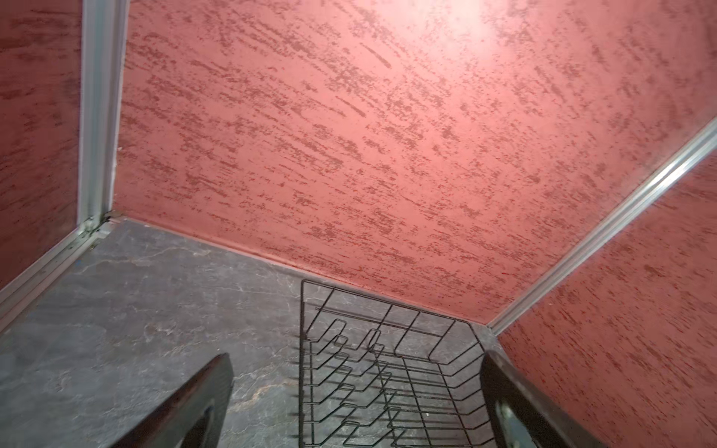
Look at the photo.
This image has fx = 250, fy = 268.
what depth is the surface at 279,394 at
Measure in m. From the lens, the surface at 279,394 is about 0.403 m away.
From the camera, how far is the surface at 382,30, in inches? From the lens, the surface at 382,30 is about 16.2 in away.
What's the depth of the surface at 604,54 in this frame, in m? From the lens, the surface at 604,54 is about 0.485 m away.
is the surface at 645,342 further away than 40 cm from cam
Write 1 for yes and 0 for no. 1
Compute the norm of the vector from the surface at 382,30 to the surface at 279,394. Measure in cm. The straight-line distance between the surface at 382,30 and the surface at 279,394 is 57.8 cm.
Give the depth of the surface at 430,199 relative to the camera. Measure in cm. In this image, the depth of the surface at 430,199 is roughly 60.7 cm.
